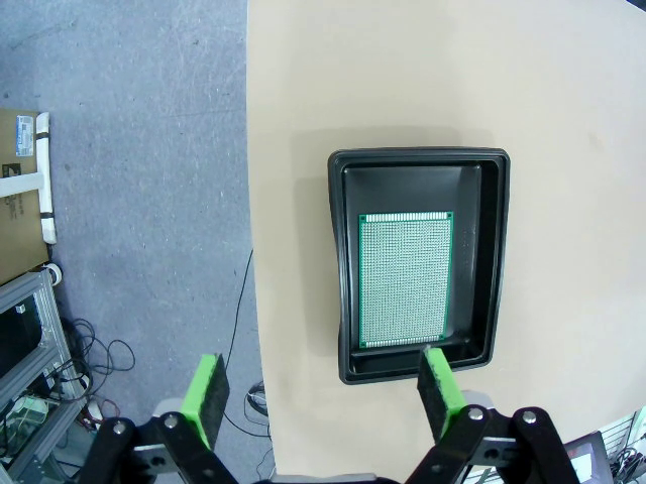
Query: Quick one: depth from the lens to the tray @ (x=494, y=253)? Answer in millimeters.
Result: The tray @ (x=494, y=253) sits about 272 millimeters away.
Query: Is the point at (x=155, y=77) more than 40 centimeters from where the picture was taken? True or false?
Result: true
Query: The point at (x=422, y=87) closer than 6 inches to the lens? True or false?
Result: false
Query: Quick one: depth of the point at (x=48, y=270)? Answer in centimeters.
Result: I'd estimate 119.3 centimeters.
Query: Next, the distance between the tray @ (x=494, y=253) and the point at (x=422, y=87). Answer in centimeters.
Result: My estimate is 14.5 centimeters.
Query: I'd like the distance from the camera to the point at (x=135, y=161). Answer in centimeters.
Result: 112.3 centimeters from the camera.
